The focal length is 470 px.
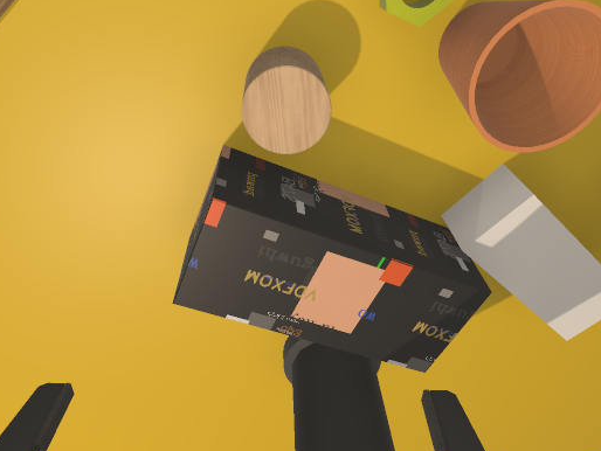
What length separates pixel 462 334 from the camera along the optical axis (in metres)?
0.441

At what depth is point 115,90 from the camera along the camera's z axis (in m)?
0.305

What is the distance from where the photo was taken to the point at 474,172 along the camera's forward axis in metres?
0.351

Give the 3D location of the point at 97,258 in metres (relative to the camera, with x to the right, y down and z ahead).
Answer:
(-0.163, 0.027, 0.373)

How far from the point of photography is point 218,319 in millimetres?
414

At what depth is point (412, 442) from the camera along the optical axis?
0.528 m

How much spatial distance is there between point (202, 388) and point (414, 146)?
30.8 centimetres

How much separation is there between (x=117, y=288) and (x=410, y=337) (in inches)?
9.45

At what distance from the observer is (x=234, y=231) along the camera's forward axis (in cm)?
27.4

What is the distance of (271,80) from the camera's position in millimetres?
257

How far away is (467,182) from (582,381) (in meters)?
0.288

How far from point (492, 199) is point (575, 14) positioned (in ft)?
0.440

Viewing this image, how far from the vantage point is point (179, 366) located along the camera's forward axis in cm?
44.3

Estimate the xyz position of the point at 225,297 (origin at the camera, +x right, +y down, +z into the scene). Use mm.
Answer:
(-49, 47, 300)
